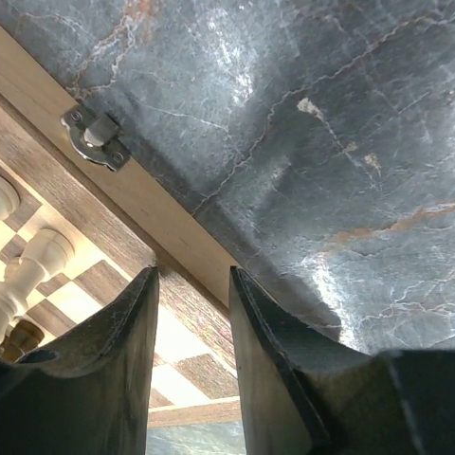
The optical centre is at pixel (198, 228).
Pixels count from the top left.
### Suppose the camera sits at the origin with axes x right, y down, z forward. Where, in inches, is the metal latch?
-1.3, -1.1, 5.5

